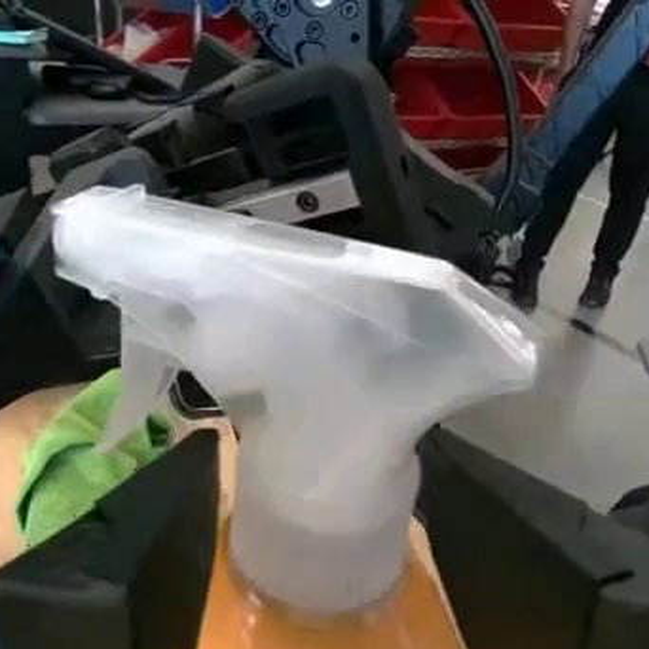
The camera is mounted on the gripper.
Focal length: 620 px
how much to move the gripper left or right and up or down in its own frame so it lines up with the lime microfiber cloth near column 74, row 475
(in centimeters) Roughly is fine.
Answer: left by 12, then down by 13
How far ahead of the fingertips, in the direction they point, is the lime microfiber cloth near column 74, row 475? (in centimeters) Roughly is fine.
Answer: 20
